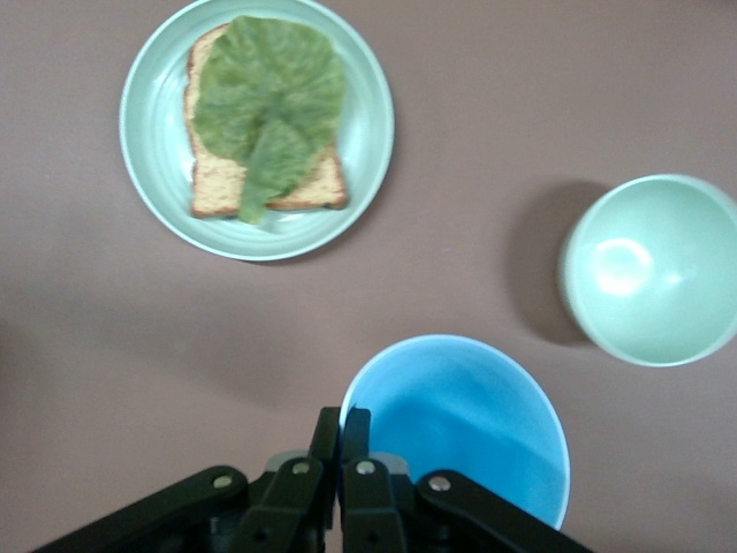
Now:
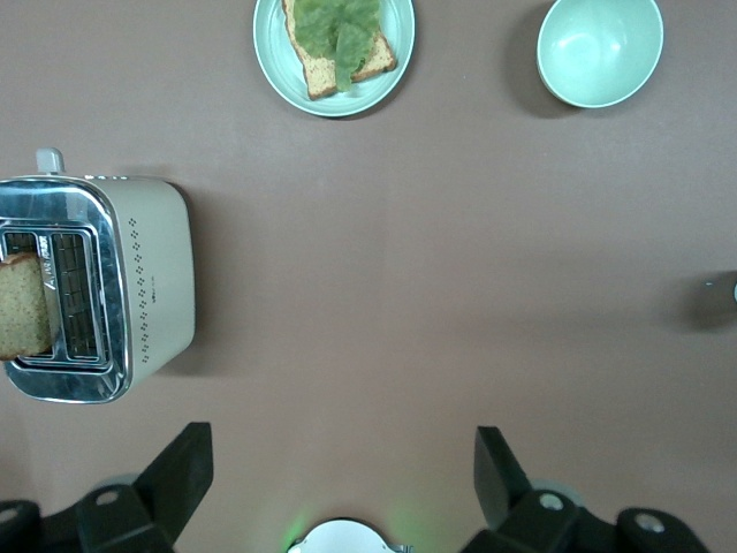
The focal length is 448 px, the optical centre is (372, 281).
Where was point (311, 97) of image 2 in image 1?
[195, 213]
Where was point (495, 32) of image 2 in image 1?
[505, 201]
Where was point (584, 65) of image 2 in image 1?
[622, 284]
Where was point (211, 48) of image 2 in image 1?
[57, 90]
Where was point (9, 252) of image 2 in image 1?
out of view
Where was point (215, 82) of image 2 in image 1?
[48, 142]
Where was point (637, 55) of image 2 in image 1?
[706, 299]
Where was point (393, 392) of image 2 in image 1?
out of view
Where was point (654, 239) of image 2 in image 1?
out of view
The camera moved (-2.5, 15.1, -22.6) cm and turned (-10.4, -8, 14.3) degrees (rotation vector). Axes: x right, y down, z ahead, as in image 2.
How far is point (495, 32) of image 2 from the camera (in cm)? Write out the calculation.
Match in image 1: (505, 201)
Lens distortion: small
With the camera's turn undone = (505, 201) rotated by (10.4, 8, -14.3) degrees = (548, 64)
Disparity in x = 548 - 495 = 53 px
Pixels from centre = 548 - 372 = 176 px
Depth = (focal length · move right - pixels from centre · move ahead) / disparity = (448 · (-2.5) - 176 · (-22.6)) / 53 = (-1120 - (-3977.6)) / 53 = 2857.6 / 53 = 53.9 cm
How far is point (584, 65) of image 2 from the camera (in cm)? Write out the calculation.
Match in image 1: (622, 284)
Lens distortion: small
With the camera's turn undone = (622, 284) rotated by (10.4, 8, -14.3) degrees = (701, 120)
Disparity in x = 701 - 584 = 117 px
Pixels from centre = 701 - 372 = 329 px
Depth = (focal length · move right - pixels from centre · move ahead) / disparity = (448 · (-2.5) - 329 · (-22.6)) / 117 = (-1120 - (-7435.4)) / 117 = 6315.4 / 117 = 54.0 cm
